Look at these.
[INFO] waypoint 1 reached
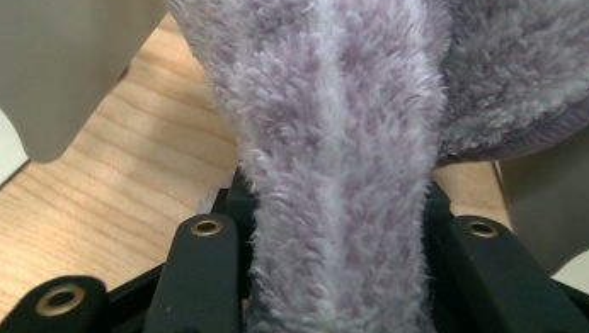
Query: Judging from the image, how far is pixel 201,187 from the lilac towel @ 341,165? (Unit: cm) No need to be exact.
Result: 7 cm.
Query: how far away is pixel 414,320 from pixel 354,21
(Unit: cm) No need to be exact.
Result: 6 cm.
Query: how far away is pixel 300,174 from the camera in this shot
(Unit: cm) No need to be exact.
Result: 7 cm.
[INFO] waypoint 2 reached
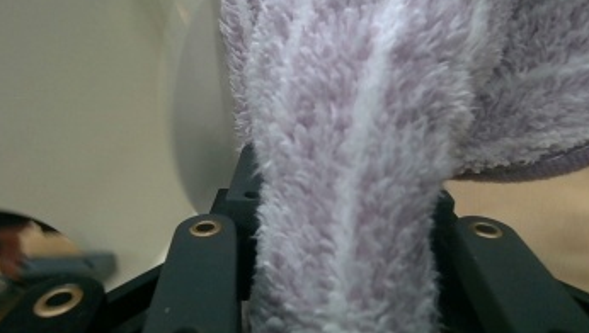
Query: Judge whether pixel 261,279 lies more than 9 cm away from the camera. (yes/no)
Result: No.
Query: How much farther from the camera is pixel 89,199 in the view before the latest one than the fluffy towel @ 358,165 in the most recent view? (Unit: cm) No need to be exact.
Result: 5 cm.
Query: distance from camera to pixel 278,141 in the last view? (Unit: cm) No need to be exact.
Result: 7 cm.
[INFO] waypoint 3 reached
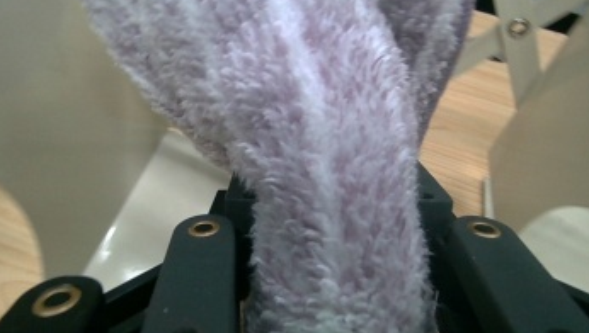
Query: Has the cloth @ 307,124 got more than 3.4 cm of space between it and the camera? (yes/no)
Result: Yes.
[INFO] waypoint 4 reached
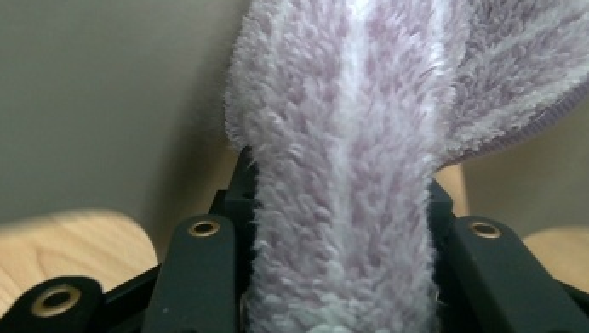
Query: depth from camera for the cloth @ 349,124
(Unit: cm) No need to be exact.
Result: 7 cm.
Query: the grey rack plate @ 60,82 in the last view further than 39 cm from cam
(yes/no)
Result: No.
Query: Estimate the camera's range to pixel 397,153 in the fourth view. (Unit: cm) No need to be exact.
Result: 7 cm.
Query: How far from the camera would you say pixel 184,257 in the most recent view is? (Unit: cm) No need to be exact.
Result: 6 cm.
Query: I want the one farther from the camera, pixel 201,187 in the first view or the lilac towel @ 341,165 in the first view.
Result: Pixel 201,187 in the first view.
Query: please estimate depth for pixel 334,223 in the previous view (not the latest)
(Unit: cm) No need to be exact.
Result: 6 cm.
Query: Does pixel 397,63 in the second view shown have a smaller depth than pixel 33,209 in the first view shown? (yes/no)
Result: Yes.
